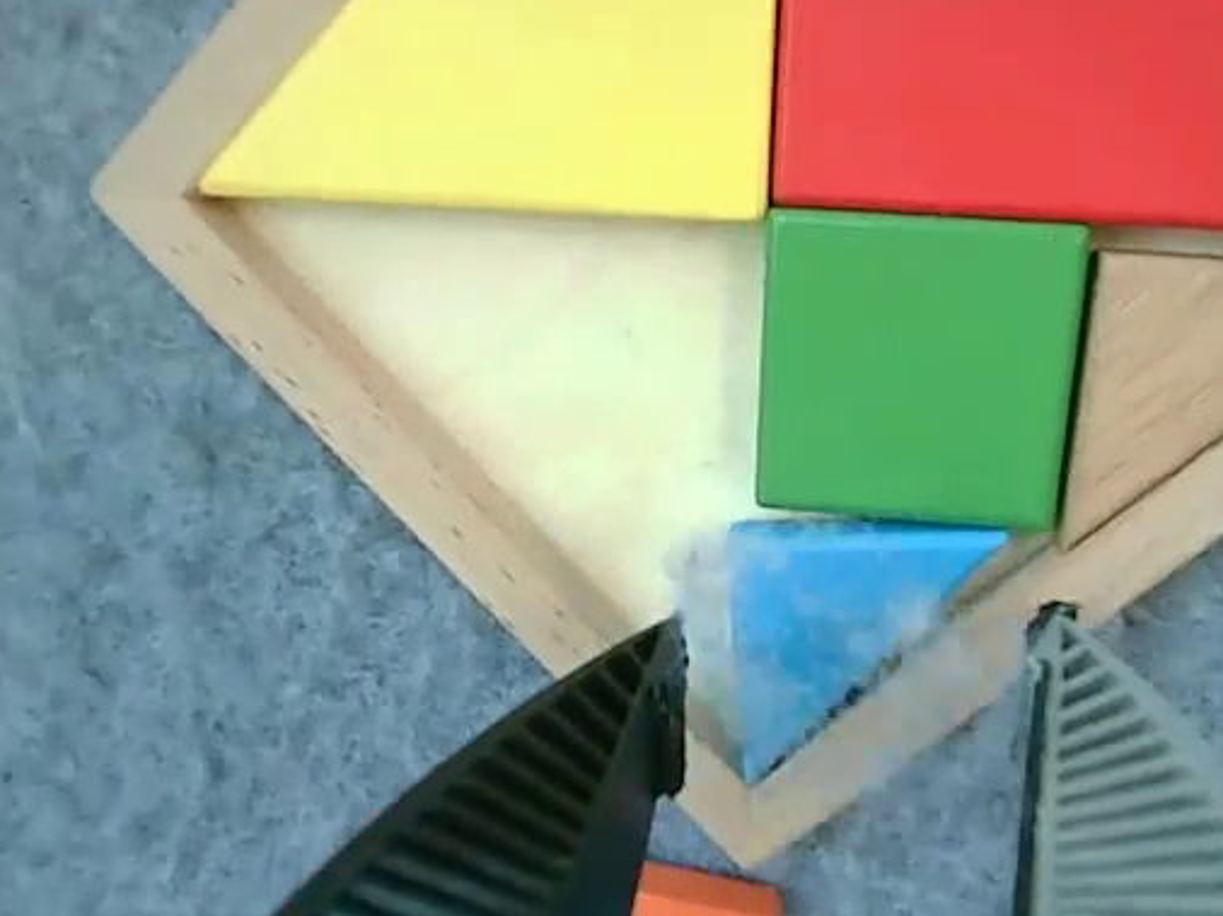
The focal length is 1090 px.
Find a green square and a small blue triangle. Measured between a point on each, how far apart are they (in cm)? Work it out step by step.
Green square: at (922, 363), depth ≈ 12.3 cm
Small blue triangle: at (825, 617), depth ≈ 12.7 cm
Gap across the image ≈ 3.1 cm
Depth gap = 12.7 − 12.3 = 0.4 cm
Total distance = √(gap across the image² + depth gap²) = √(3.1² + 0.4²) = 3.1 cm
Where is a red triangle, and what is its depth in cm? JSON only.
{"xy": [1059, 66], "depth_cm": 11.2}
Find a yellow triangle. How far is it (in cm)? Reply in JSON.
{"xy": [552, 66], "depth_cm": 12.0}
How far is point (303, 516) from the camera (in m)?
0.151
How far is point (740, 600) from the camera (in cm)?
12.7
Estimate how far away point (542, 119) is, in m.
0.122
